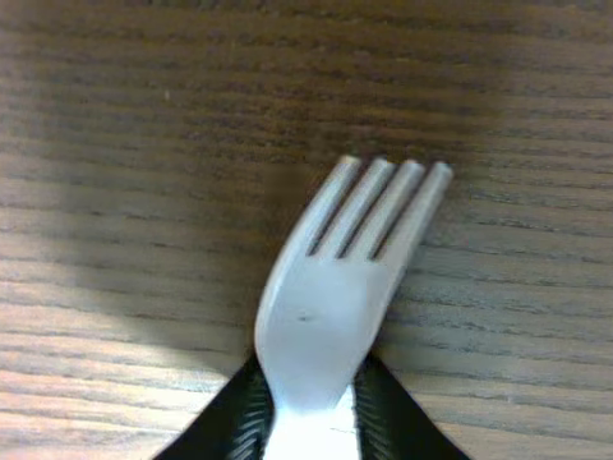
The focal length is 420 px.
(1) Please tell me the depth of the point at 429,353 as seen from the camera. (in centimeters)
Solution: 9.3 centimeters
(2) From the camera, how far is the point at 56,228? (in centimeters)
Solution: 8.1 centimeters
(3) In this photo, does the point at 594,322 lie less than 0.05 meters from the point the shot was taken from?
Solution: no
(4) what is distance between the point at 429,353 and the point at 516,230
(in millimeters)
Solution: 33 millimeters
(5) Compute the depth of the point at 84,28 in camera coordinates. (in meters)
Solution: 0.066 meters
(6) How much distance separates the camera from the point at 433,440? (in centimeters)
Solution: 5.7 centimeters
